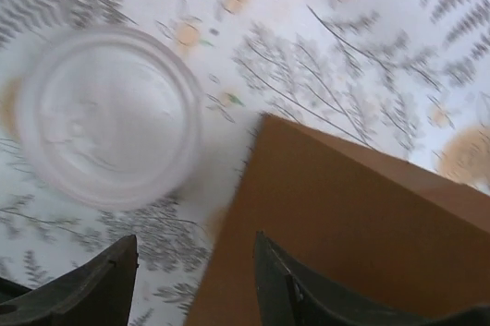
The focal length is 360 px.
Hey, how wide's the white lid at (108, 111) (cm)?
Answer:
Approximately 9.4 cm
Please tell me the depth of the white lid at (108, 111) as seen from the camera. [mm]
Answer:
Approximately 192 mm
